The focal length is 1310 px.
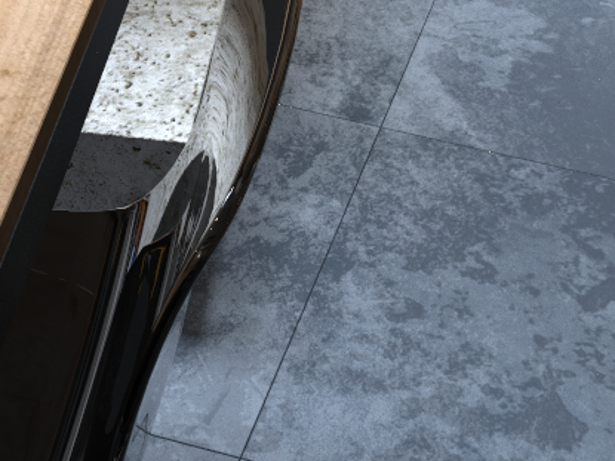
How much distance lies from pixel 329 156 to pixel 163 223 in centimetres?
91

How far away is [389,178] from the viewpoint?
196 centimetres

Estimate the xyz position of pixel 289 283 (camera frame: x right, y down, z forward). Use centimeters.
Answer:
(-2, 7, 177)

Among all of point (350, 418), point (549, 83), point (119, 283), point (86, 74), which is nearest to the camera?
point (86, 74)

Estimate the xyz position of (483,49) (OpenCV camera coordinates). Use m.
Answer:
(0.31, -0.31, 2.26)

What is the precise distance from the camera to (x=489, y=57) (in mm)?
2242

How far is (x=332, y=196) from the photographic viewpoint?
1.92 m

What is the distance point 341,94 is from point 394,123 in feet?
0.37

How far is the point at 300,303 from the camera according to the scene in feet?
5.73

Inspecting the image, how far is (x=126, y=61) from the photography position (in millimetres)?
1706

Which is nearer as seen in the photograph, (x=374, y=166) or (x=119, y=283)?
(x=119, y=283)

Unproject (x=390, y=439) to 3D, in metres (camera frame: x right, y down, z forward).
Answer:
(0.10, 0.25, 1.58)

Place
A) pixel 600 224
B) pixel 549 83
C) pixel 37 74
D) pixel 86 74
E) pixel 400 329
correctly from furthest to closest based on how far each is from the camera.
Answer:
pixel 549 83 → pixel 600 224 → pixel 400 329 → pixel 86 74 → pixel 37 74

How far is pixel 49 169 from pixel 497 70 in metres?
1.47

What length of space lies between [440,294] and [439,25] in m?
0.70

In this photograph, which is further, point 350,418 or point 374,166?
point 374,166

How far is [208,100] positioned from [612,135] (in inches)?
47.1

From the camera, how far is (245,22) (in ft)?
2.84

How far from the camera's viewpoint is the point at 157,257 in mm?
1074

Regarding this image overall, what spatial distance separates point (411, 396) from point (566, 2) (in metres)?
1.06

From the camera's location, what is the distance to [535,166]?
2010mm

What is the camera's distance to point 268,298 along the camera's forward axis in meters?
1.75
